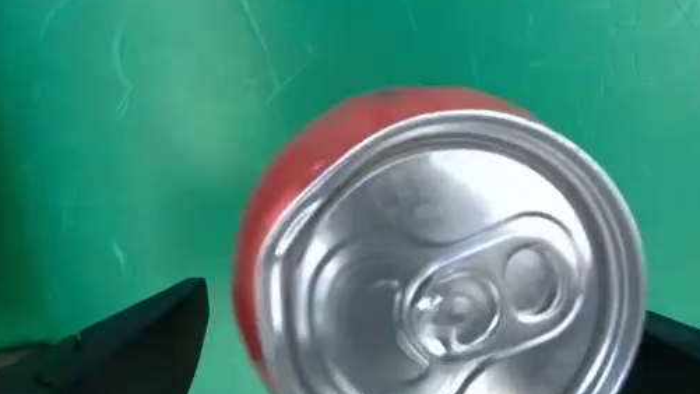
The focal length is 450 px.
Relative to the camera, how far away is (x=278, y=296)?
73mm

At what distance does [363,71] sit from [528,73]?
2.60 inches

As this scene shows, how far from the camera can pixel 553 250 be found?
0.076 metres

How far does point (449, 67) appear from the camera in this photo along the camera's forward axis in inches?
7.14

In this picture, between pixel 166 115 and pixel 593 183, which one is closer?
pixel 593 183

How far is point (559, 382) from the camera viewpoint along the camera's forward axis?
0.076 m

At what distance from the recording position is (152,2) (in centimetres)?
16.9

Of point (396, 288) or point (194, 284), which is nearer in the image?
point (396, 288)

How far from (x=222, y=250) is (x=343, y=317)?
116 millimetres

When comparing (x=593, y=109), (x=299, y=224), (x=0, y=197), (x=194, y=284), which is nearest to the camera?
(x=299, y=224)

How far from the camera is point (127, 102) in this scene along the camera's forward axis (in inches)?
6.72

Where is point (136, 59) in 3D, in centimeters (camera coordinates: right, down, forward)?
(-8.1, -5.2, 17.0)

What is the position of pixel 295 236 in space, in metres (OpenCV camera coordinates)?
(-0.009, 0.006, 0.073)

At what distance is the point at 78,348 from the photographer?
67 millimetres

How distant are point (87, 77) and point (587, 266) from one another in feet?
0.575

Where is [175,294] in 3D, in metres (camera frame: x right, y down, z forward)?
(-0.037, 0.020, 0.093)

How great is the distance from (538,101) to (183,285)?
0.505 feet

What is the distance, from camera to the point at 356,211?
0.241ft

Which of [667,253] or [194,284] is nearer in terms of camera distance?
[194,284]

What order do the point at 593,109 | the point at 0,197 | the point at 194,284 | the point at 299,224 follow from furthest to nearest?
1. the point at 593,109
2. the point at 0,197
3. the point at 194,284
4. the point at 299,224

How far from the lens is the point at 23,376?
58 millimetres

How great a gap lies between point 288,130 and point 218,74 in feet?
0.111
